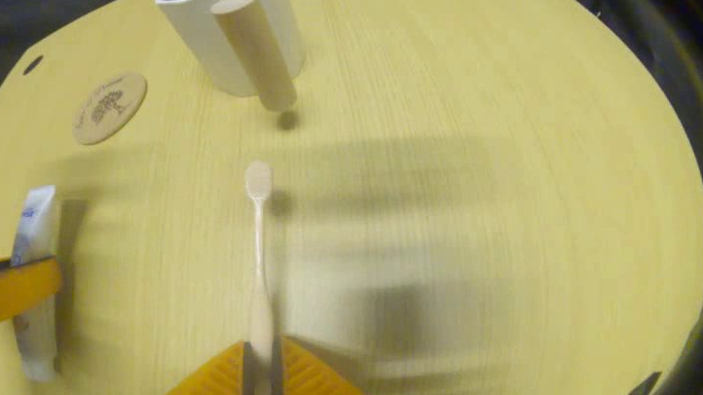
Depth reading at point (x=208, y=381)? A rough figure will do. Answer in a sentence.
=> The camera sees point (x=208, y=381) at a depth of 9 cm.
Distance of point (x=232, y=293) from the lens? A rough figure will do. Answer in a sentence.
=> The estimated depth of point (x=232, y=293) from the camera is 16 cm.
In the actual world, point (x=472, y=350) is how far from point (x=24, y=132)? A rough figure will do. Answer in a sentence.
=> Going straight from point (x=472, y=350) to point (x=24, y=132) covers 52 cm.
